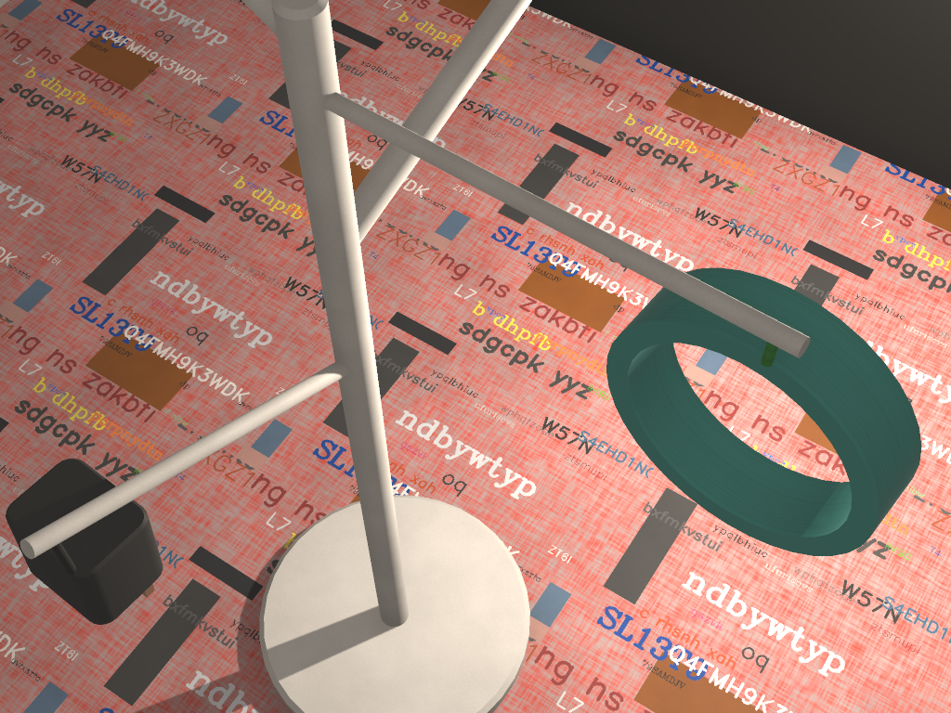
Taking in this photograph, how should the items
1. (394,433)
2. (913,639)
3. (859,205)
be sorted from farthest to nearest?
1. (859,205)
2. (394,433)
3. (913,639)

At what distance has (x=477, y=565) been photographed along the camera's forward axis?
0.76m

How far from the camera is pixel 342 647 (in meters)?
0.73

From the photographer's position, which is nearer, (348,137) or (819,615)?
(819,615)

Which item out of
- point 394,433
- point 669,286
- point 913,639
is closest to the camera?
point 669,286

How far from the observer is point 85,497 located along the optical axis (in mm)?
452

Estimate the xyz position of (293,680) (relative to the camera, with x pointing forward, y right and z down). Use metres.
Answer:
(0.720, -0.100, 0.178)

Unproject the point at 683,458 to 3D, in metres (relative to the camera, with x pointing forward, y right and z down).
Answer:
(0.419, 0.066, 0.032)

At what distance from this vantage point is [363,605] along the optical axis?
744 mm

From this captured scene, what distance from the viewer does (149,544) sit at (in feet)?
1.50

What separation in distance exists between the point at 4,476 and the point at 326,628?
0.761 feet

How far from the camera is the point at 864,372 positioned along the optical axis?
0.35m

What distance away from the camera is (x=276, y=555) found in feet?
2.55

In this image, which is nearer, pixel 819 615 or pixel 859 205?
pixel 819 615

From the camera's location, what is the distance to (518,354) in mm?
855

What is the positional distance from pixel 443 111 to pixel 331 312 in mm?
85

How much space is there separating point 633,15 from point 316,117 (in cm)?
63.1

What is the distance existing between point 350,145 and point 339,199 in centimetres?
53.6

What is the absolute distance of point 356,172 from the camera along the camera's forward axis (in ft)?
3.09

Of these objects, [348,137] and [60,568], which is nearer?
[60,568]

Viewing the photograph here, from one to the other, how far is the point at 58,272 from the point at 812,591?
1.749 feet

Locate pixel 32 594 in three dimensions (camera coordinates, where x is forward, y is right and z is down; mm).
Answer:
(765, -258, 139)

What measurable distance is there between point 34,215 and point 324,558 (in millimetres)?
349
